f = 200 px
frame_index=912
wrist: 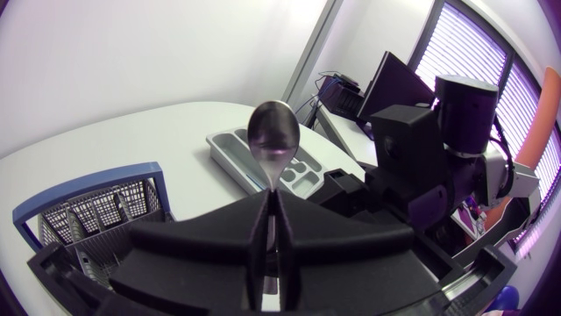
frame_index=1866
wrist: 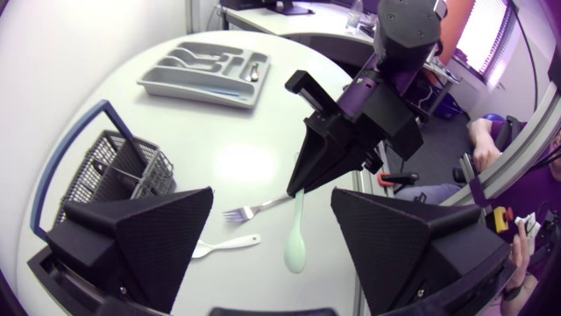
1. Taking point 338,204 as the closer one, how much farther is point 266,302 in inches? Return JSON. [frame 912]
{"value_in": 6}
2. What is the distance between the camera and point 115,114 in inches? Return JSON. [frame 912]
{"value_in": 20}
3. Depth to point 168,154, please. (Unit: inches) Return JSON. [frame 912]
{"value_in": 19}
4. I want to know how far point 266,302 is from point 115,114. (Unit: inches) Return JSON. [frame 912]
{"value_in": 26}
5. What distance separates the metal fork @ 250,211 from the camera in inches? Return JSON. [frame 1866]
{"value_in": 14}
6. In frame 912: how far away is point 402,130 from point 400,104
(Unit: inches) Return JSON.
{"value_in": 51}
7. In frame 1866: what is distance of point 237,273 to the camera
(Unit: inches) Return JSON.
{"value_in": 11}
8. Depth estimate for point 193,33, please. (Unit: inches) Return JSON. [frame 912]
{"value_in": 22}
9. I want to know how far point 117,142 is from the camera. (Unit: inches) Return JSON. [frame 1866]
{"value_in": 11}
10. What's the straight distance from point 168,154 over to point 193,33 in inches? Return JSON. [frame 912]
{"value_in": 16}
